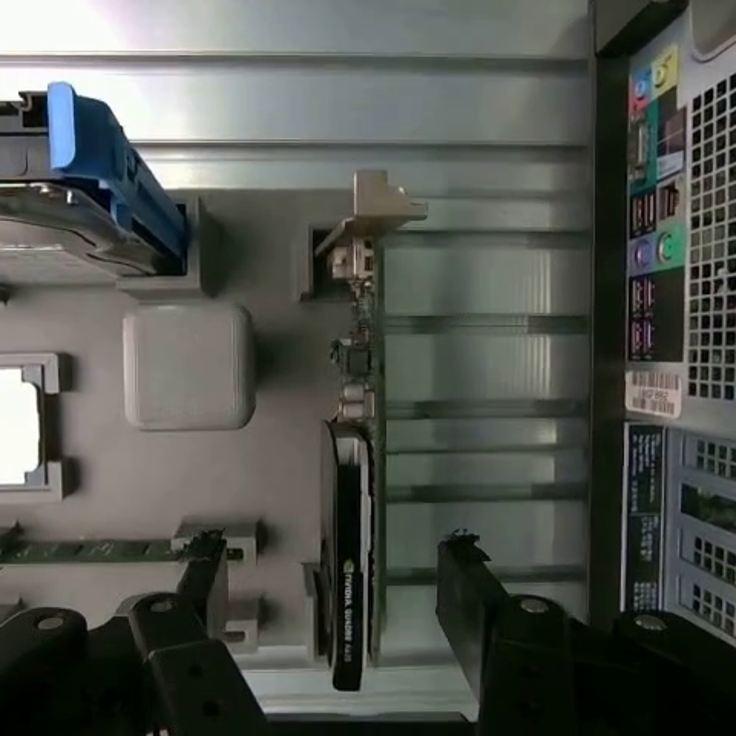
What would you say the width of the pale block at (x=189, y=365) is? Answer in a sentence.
Width-wise, the pale block at (x=189, y=365) comes in at 1.2 in.

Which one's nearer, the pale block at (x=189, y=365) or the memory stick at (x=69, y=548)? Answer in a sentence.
In the comparison between the pale block at (x=189, y=365) and the memory stick at (x=69, y=548), the closer to the camera is the pale block.

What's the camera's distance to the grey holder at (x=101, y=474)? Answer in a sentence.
The grey holder at (x=101, y=474) is at a depth of 10.8 in.

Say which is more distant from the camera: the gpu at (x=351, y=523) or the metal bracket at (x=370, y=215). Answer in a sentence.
As for the gpu at (x=351, y=523) and the metal bracket at (x=370, y=215), the farther away is the gpu.

